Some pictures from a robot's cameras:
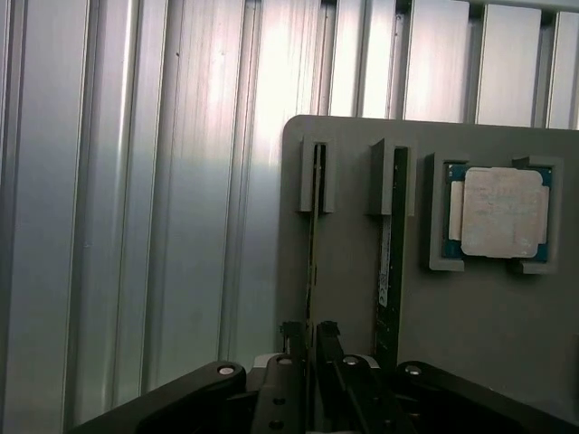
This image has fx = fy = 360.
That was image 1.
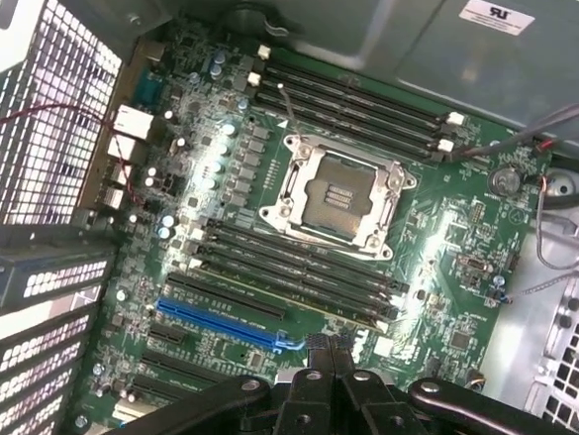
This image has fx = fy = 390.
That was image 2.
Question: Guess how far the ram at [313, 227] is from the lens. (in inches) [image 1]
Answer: Approximately 6.5 inches

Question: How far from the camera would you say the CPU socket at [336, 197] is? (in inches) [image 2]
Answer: Approximately 11.3 inches

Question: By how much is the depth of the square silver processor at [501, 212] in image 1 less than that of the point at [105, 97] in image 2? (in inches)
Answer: 3.2 inches

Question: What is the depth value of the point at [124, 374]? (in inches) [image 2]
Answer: Approximately 11.4 inches

